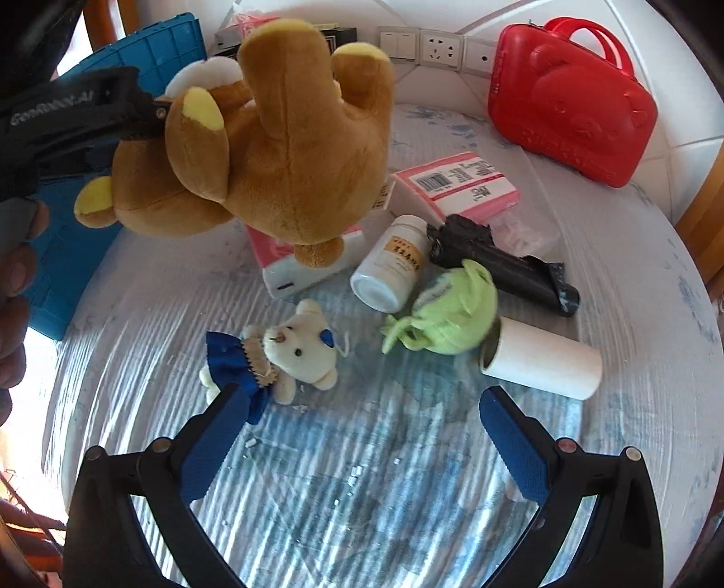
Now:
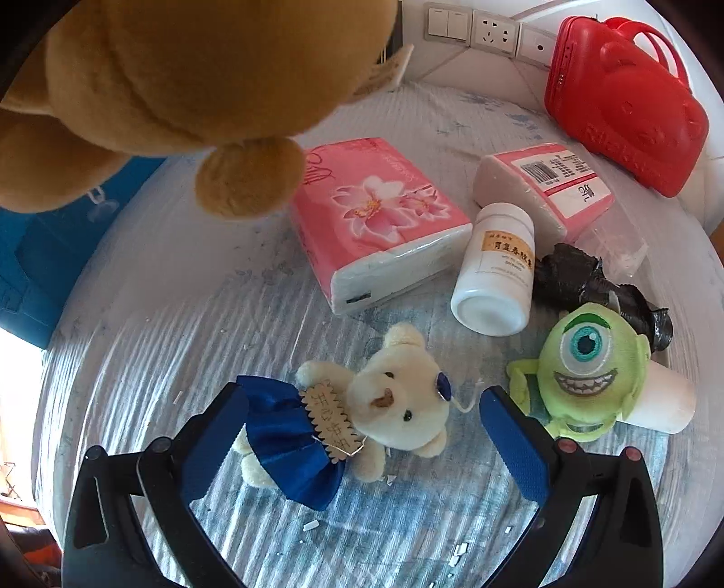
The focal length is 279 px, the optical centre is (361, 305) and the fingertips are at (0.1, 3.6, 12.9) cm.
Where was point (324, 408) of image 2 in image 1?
[254, 351]
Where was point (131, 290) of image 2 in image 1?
[136, 289]
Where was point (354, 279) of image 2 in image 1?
[278, 273]
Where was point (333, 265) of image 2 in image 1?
[263, 263]
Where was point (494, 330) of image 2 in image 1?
[383, 307]
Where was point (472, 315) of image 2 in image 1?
[367, 295]
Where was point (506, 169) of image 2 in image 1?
[402, 184]
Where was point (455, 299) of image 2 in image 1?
[351, 283]
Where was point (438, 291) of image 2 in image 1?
[347, 280]
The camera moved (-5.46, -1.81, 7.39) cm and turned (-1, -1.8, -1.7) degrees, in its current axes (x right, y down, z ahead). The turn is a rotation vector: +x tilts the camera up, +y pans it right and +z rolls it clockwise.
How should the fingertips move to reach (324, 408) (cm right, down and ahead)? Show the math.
Same point in image 1: (254, 351)
Lens distortion: small
With the camera's turn undone = (254, 351) rotated by (1, 1.8, 1.7) degrees = (263, 342)
Shift in y = 342 - 408 = -66 px
Pixels from centre = 342 - 305 = 37 px
Depth = (focal length · move down - pixels from centre · move ahead) / shift = (279 · (-1.81) - 37 · 7.39) / (-66) = (-504.99 - 273.43) / (-66) = -778.42 / (-66) = 11.8 cm
Right of the camera ≈ -1.7 cm
Down from the camera ≈ 4.6 cm
From the fingertips = (right, down, depth) - fingertips = (-1.7, 4.6, 11.8) - (0.1, 3.6, 12.9) = (-1.8, 1.0, -1.1) cm
Between the fingers? yes
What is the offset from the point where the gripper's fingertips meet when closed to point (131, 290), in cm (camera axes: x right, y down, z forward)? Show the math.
Same point in image 1: (136, 289)
Lens distortion: too large to triangulate
Depth by eye ≈ 19.1 cm
Right of the camera ≈ -21.1 cm
Down from the camera ≈ -1.4 cm
From the fingertips = (right, down, depth) - fingertips = (-21.1, -1.4, 19.1) - (0.1, 3.6, 12.9) = (-21.2, -5.0, 6.2) cm
Between the fingers? no
